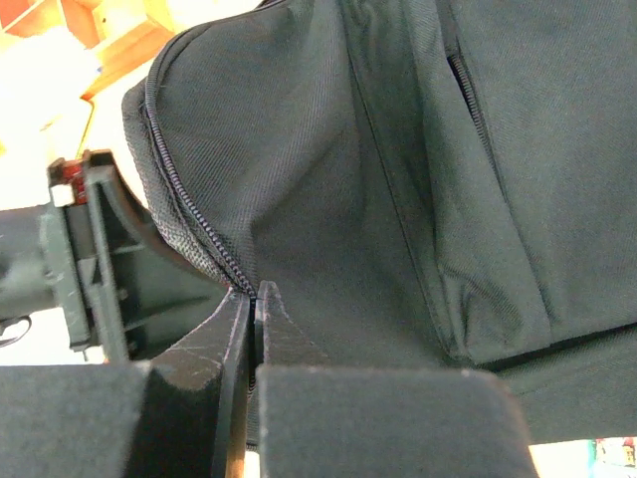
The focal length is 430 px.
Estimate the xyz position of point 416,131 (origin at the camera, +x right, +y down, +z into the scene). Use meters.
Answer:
(0.052, -0.058, 0.237)

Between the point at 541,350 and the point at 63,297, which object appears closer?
the point at 63,297

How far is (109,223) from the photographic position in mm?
186

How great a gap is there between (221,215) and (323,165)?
0.06m

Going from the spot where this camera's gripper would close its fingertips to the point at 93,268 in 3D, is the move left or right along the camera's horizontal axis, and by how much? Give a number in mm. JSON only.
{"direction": "left", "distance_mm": 83}

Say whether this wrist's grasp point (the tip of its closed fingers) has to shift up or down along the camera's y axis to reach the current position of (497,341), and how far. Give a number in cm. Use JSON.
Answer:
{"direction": "down", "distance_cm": 3.5}

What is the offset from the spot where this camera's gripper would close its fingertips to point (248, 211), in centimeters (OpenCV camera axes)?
(-0.4, -2.9, 0.7)

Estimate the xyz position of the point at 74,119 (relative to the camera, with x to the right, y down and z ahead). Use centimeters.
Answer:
(-26.6, -13.0, 43.8)

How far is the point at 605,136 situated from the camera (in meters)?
0.22

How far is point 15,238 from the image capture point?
7.46 inches

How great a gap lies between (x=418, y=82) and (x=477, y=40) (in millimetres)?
34

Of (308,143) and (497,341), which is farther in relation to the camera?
(497,341)

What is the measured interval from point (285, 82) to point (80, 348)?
164 mm

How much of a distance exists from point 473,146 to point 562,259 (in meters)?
0.07

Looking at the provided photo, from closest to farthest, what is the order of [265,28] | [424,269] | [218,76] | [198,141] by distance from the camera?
[198,141]
[218,76]
[265,28]
[424,269]

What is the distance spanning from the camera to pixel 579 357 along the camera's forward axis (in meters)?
0.24

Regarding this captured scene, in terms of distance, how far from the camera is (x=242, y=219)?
0.496ft

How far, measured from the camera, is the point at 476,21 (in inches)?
9.03

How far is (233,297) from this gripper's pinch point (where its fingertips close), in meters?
0.03

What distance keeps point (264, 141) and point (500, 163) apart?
0.402 feet

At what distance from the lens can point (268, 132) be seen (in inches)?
7.23

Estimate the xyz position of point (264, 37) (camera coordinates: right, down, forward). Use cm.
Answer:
(-2.7, -10.0, 21.0)

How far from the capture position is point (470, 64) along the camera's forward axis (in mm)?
227

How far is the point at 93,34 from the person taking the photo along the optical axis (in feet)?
1.40

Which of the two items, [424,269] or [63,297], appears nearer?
[63,297]

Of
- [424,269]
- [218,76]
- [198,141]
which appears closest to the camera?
[198,141]

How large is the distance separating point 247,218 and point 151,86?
6.7 centimetres
